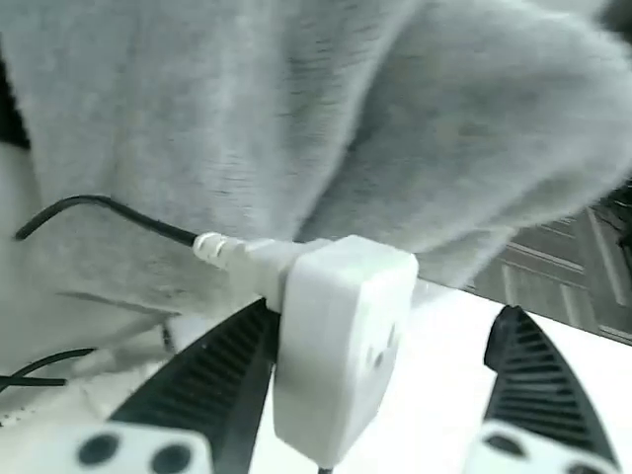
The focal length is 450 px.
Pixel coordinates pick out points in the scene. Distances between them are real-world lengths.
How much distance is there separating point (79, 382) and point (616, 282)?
176.1cm

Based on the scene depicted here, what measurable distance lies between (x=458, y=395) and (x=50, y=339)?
29.2 cm

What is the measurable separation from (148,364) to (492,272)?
1339 mm

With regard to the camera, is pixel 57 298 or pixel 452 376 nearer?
pixel 57 298

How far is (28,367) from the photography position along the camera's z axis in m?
0.28

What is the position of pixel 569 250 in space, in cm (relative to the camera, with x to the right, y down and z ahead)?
(91.8, 6.9, 160.4)

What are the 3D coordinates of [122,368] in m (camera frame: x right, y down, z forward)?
(-0.119, 0.087, 0.285)

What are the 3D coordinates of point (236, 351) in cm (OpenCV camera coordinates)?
(-1.7, 2.7, 10.2)

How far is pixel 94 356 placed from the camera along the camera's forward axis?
28.7cm

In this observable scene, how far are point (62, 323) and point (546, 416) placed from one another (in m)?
0.30

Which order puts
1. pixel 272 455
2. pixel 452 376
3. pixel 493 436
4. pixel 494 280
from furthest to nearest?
pixel 494 280, pixel 452 376, pixel 272 455, pixel 493 436

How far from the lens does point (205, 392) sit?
9.0 centimetres

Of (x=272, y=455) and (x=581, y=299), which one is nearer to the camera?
(x=272, y=455)

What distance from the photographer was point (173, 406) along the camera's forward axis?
3.35 inches

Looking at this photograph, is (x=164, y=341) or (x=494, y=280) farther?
(x=494, y=280)

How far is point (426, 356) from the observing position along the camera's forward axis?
0.36m

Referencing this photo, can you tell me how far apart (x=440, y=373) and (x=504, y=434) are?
11.76 inches

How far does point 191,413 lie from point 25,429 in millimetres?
236

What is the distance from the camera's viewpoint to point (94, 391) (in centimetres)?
27.2

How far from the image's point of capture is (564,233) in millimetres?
1648

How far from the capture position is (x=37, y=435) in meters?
0.26

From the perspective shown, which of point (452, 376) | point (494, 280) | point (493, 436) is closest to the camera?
point (493, 436)

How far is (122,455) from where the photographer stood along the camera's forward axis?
0.07 metres
